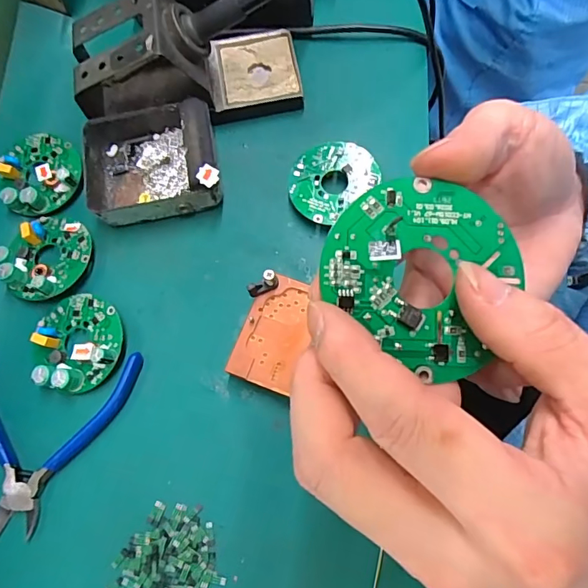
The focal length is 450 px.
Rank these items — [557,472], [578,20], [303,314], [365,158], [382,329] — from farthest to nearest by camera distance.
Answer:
[578,20]
[365,158]
[303,314]
[382,329]
[557,472]

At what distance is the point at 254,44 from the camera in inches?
14.52

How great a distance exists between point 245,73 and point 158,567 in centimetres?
35.0

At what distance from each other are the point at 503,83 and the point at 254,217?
606 mm

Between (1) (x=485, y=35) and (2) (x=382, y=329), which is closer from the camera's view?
(2) (x=382, y=329)

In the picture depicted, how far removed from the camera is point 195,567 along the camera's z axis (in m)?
0.26

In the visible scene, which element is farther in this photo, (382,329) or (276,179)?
(276,179)

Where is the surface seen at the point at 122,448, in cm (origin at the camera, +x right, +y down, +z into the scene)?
(-10.7, 9.7, 28.5)

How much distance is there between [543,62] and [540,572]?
776mm

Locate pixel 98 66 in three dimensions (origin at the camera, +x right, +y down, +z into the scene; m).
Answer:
(-0.133, -0.154, 0.308)

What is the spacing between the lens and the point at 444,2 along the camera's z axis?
629 millimetres

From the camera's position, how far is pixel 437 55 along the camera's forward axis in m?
0.39

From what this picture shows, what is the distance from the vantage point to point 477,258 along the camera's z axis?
0.15m

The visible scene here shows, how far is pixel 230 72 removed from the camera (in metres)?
0.36

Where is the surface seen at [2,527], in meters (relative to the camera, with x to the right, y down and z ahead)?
(-0.173, 0.138, 0.270)

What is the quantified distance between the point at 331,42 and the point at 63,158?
0.771 feet

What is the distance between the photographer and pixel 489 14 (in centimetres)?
62.3

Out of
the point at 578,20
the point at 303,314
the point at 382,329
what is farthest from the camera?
the point at 578,20

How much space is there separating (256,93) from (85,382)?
0.802ft

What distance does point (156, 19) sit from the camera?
303 millimetres

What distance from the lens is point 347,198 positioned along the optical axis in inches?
12.57

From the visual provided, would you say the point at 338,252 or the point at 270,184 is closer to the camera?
the point at 338,252

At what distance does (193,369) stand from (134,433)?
0.05 metres
